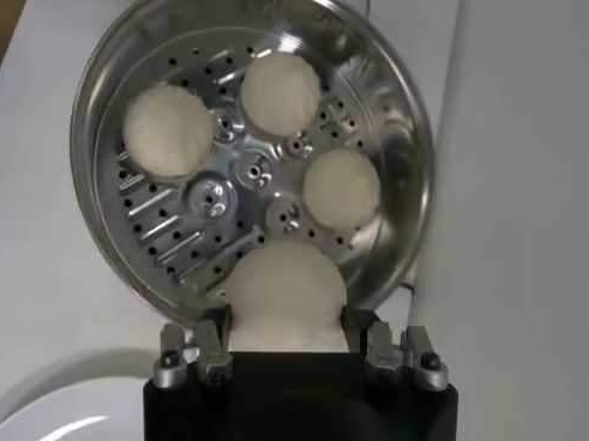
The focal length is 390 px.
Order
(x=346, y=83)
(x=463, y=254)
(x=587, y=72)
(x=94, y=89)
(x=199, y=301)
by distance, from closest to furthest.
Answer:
(x=94, y=89)
(x=199, y=301)
(x=346, y=83)
(x=587, y=72)
(x=463, y=254)

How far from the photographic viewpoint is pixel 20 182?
1.390 ft

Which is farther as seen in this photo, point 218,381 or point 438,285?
point 438,285

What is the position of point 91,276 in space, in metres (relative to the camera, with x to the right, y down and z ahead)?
(-0.235, 0.064, 0.438)

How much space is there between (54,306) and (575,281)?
548 millimetres

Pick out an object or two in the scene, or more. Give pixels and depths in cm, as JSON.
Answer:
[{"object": "steamer", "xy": [404, 156], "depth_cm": 37.0}]

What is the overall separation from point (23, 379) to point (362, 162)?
1.384ft

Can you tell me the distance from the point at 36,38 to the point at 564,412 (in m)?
0.689

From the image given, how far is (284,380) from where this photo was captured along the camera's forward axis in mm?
149

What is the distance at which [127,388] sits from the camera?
1.368 feet

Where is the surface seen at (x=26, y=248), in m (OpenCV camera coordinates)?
(-0.300, 0.032, 0.418)

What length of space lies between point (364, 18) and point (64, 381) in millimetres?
479

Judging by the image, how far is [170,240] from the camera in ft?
1.092

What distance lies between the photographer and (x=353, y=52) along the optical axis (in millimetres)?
366

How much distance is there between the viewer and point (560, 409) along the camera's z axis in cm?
38.5

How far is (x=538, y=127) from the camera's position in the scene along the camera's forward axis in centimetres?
49.8

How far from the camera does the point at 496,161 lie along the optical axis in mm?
546

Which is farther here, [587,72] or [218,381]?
[587,72]
